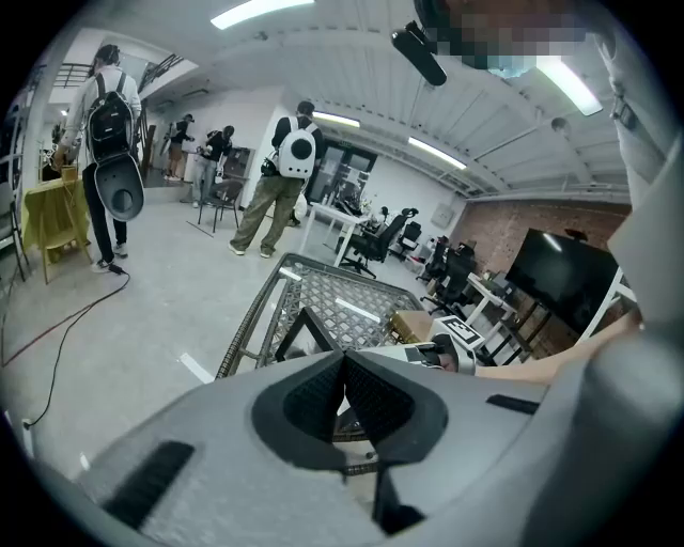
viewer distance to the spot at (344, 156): 395 centimetres
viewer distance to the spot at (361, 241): 203 centimetres
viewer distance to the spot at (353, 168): 403 centimetres
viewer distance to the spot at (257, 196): 142 centimetres
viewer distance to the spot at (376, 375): 7 centimetres
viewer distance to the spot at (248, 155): 246 centimetres
